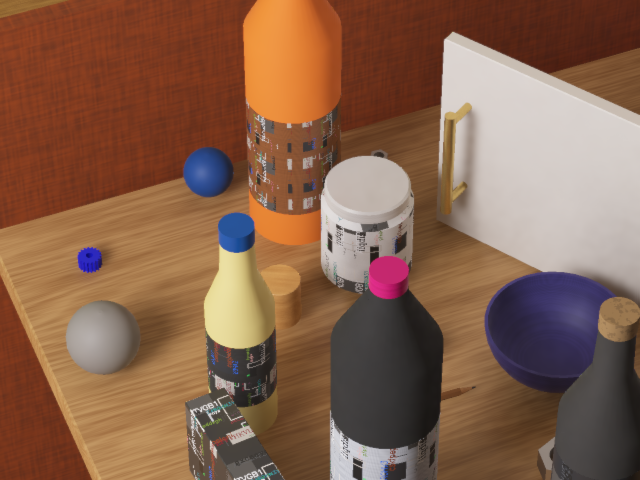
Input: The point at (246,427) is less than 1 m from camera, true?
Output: No.
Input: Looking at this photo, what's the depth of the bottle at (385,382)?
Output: 1.75 m.
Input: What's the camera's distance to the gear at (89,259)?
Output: 2.15 m.
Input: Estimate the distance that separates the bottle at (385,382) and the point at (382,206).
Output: 0.35 m.
